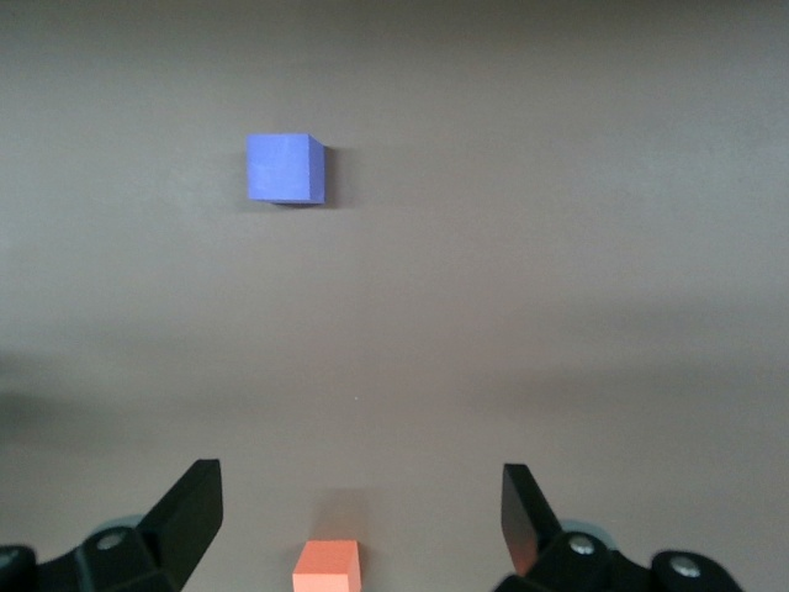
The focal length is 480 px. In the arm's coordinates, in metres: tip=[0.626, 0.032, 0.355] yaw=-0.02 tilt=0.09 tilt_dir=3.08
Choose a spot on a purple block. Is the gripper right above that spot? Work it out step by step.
Purple block: pixel (285, 169)
Spot straight below the gripper: (413, 316)
Error right in the picture ≈ -0.115 m
Error up in the picture ≈ 0.148 m
Picture right, in the arm's axes = (cos(yaw), sin(yaw)) = (cos(-0.02), sin(-0.02)) = (1.000, -0.020)
Picture up, in the arm's axes = (-sin(yaw), cos(yaw)) = (0.020, 1.000)
Move = error right · picture right + error up · picture up = -0.115 · (1.000, -0.020) + 0.148 · (0.020, 1.000) = (-0.112, 0.150) m
New position = tip + move = (0.626, 0.032) + (-0.112, 0.150) = (0.514, 0.182) m
Distance to move = √((-0.112)² + 0.150²) = 0.187 m
Lined up (within 0.02 m)? 0.187 ≥ 0.02, so no
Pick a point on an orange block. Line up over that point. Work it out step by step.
Orange block: pixel (328, 569)
Spot straight below the gripper: (413, 316)
Error right in the picture ≈ -0.092 m
Error up in the picture ≈ -0.276 m
Picture right, in the arm's axes = (cos(yaw), sin(yaw)) = (cos(-0.02), sin(-0.02)) = (1.000, -0.020)
Picture up, in the arm's axes = (-sin(yaw), cos(yaw)) = (0.020, 1.000)
Move = error right · picture right + error up · picture up = -0.092 · (1.000, -0.020) + (-0.276) · (0.020, 1.000) = (-0.098, -0.274) m
New position = tip + move = (0.626, 0.032) + (-0.098, -0.274) = (0.528, -0.242) m
Distance to move = √((-0.098)² + (-0.274)²) = 0.291 m
Lined up already (within 0.02 m)? 0.291 ≥ 0.02, so no
